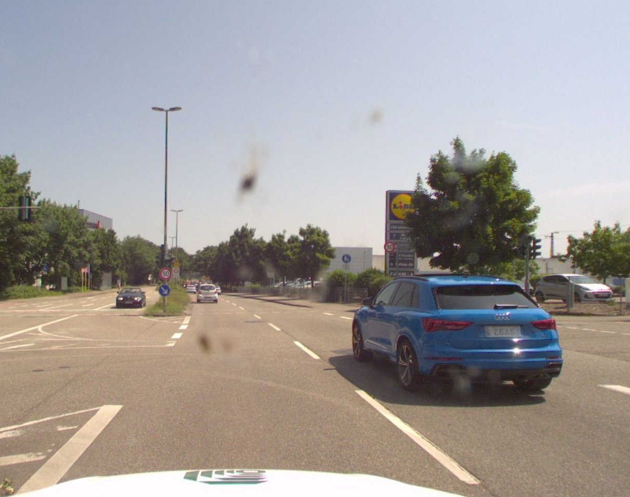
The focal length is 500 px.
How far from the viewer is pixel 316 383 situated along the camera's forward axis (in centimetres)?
734

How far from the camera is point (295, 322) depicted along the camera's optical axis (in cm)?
1854

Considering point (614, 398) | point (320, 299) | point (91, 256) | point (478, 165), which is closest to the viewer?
point (614, 398)

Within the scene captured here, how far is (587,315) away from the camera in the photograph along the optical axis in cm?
2271

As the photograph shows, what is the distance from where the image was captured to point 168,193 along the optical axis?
80.4ft

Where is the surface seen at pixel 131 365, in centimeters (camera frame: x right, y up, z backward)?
(-342, -214, -876)

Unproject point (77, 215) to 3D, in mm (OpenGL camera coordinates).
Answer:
(-36712, 5161, -72276)

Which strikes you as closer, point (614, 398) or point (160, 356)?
point (614, 398)

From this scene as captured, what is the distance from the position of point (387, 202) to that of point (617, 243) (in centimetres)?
2163

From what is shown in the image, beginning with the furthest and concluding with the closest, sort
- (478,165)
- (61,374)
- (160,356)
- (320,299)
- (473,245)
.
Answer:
1. (320,299)
2. (478,165)
3. (473,245)
4. (160,356)
5. (61,374)

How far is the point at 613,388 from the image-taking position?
7.64 metres

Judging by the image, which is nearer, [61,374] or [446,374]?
[446,374]

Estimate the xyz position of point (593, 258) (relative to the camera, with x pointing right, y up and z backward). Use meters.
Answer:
(21.35, -0.94, -45.04)

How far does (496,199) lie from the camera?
25642 millimetres

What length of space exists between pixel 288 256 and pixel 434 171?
29.3m

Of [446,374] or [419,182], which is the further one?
[419,182]

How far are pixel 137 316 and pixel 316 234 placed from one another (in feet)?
78.3

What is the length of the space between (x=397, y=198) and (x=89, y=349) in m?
27.8

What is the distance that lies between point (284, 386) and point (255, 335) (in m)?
6.97

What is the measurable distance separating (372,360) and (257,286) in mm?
66689

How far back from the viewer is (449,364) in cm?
595

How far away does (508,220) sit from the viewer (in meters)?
28.2

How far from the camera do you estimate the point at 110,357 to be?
9.70 m
